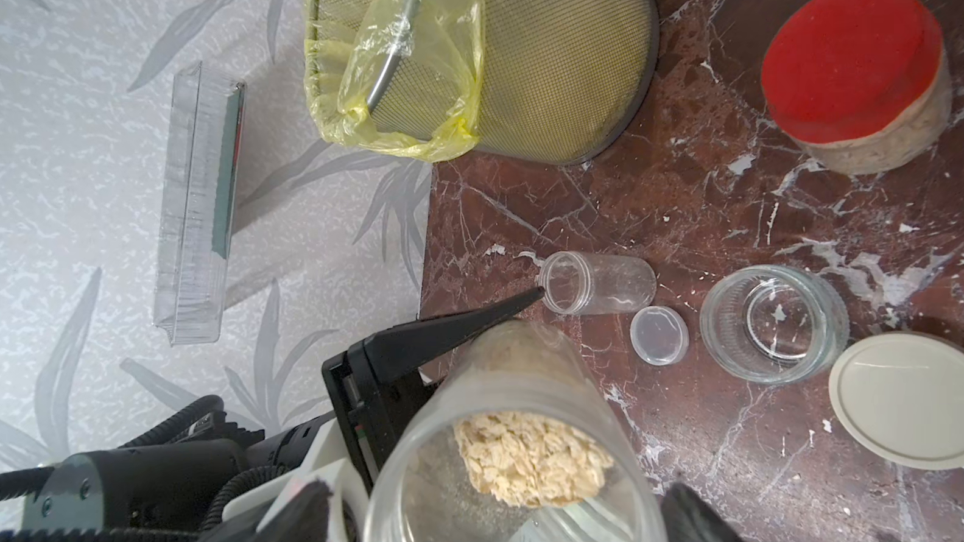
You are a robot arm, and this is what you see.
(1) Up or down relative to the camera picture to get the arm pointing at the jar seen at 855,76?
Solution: Up
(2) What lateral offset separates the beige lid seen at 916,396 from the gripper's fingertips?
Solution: 0.270 m right
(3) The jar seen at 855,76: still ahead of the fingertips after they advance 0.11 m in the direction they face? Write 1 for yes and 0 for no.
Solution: 1
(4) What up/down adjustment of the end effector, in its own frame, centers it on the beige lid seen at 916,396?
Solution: 0.098 m down
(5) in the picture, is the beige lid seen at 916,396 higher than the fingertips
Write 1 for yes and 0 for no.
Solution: 1
